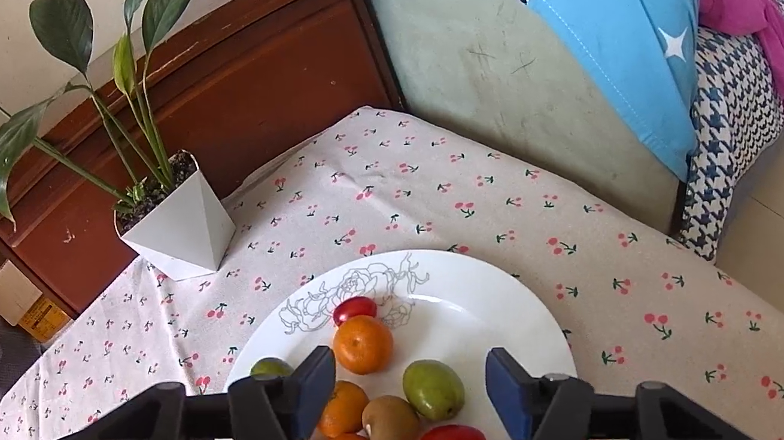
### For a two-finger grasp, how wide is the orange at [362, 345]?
3.3 cm

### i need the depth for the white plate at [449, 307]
26.0 cm

